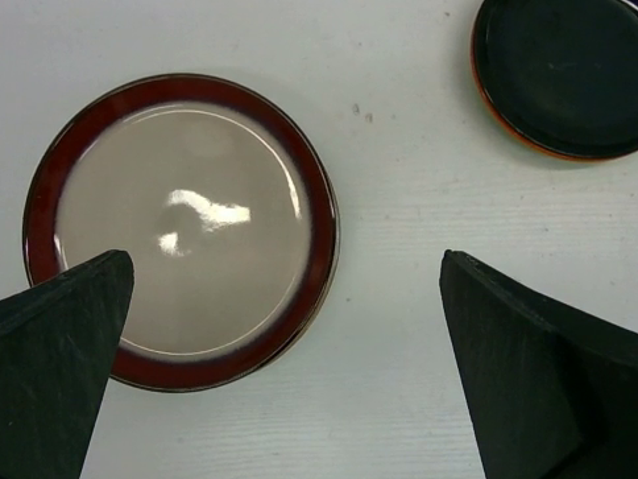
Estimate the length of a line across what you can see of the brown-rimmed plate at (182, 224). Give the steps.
True size ≈ 20.3 cm
Edges: (81, 110), (288, 345)
Size in pixels = √((288 - 81)² + (345 - 110)²) = 313 px
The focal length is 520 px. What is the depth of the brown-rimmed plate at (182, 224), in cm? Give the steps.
Distance from the camera = focal length · true size / size in pixels = 520 · 20.3 / 313 = 33.7 cm
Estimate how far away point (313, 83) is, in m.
0.38
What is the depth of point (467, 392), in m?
0.13
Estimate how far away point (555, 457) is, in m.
0.08
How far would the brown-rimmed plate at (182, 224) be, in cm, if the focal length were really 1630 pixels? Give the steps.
Distance from the camera = focal length · true size / size in pixels = 1630 · 20.3 / 313 = 105.7 cm
